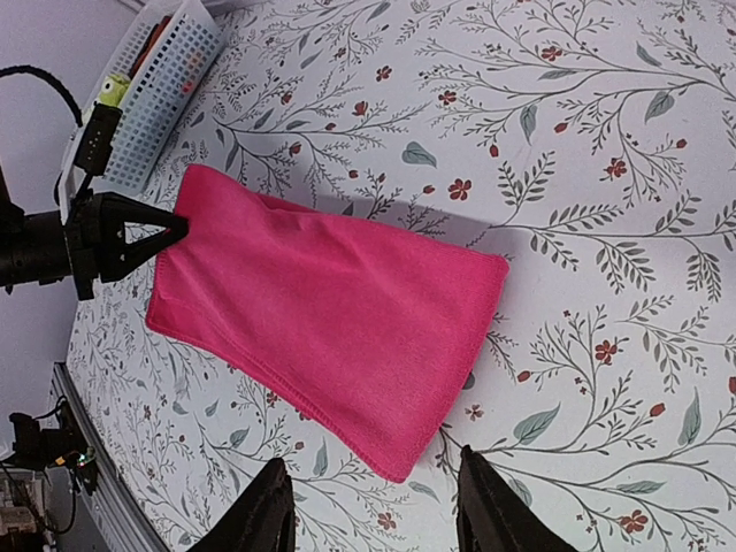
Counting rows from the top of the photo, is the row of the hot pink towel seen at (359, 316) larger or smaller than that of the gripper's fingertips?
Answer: The row number is smaller for the hot pink towel seen at (359, 316).
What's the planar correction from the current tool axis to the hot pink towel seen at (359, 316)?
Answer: You'd move 0.8 centimetres to the left and 5.0 centimetres down.
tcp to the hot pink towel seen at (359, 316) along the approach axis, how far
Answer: Close to 16.2 centimetres.
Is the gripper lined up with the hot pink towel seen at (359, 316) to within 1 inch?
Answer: No.
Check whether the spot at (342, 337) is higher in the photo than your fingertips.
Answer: Yes.
